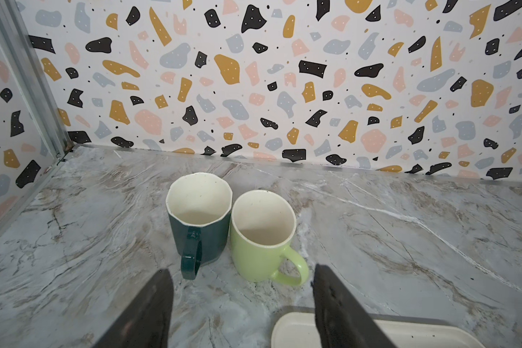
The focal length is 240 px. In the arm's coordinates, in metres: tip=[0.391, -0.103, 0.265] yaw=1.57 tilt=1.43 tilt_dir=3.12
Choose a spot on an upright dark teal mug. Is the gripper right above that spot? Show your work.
Upright dark teal mug: pixel (199, 215)
Where the gripper would land: below the picture
Offset right in the picture ~ -0.043 m
Offset up in the picture ~ 0.196 m
Picture right, in the arm's axes = (cos(yaw), sin(yaw)) = (cos(1.57), sin(1.57)) = (0.001, 1.000)
Picture up, in the arm's axes = (-sin(yaw), cos(yaw)) = (-1.000, 0.001)
Move = offset right * picture right + offset up * picture up = -0.043 * (0.001, 1.000) + 0.196 * (-1.000, 0.001) = (-0.196, -0.043) m
Target = tip + move = (0.391, -0.103) + (-0.196, -0.043) = (0.195, -0.146) m
Distance to move = sqrt((-0.196)**2 + (-0.043)**2) = 0.201 m
Lined up (within 0.02 m)? 0.201 >= 0.02, so no
